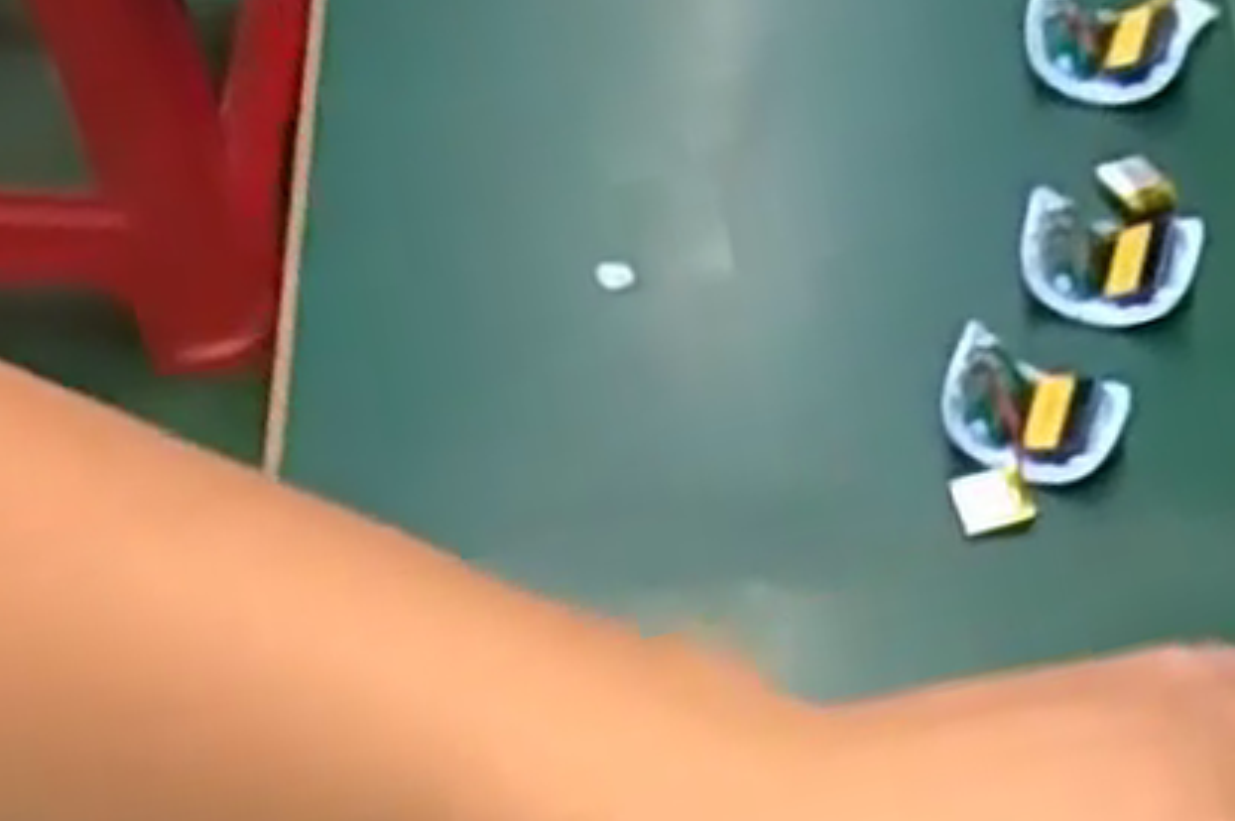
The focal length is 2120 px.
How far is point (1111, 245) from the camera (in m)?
0.531
